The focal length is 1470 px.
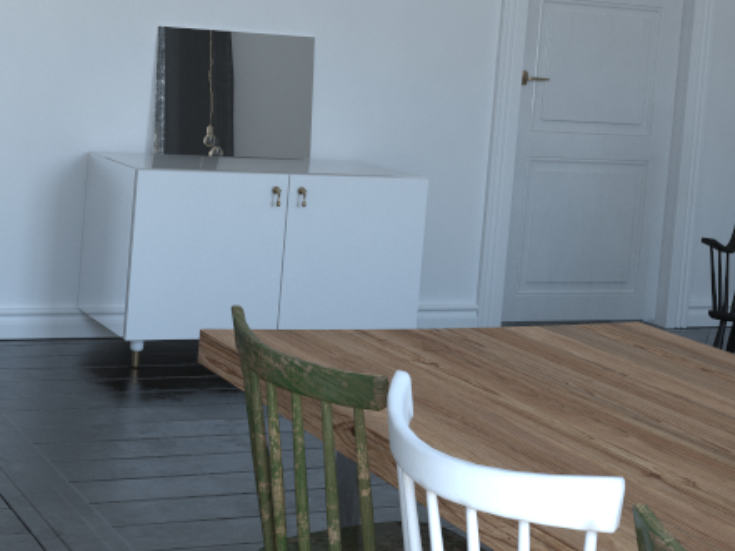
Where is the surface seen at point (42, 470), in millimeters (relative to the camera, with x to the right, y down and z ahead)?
(-903, 541, 4105)

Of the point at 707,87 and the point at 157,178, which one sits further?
the point at 707,87

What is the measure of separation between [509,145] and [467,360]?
3.90 meters

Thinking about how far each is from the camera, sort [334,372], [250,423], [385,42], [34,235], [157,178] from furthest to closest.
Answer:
[385,42], [34,235], [157,178], [250,423], [334,372]

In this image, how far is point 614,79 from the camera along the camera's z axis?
685 cm

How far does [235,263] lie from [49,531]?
1.89m

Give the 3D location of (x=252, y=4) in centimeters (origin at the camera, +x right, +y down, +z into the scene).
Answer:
(-46, -109, 583)

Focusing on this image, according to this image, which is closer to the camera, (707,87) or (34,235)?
(34,235)

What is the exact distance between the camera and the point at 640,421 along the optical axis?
2.42 metres

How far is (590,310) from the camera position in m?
7.02

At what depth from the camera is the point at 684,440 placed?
7.67 ft

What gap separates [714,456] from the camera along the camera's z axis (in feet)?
7.42

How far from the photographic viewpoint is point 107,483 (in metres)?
4.06

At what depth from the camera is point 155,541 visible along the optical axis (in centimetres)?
368

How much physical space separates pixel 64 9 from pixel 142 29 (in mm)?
332

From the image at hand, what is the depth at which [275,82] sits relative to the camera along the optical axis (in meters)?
5.93

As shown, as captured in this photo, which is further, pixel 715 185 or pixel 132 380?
pixel 715 185

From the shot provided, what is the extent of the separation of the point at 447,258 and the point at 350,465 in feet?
12.4

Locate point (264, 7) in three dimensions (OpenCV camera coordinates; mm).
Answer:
(-413, -1082, 5864)

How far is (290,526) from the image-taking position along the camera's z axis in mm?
3899

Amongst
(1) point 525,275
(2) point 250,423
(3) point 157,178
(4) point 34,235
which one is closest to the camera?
(2) point 250,423

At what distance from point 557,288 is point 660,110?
0.97m

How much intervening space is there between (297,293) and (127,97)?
3.34 feet
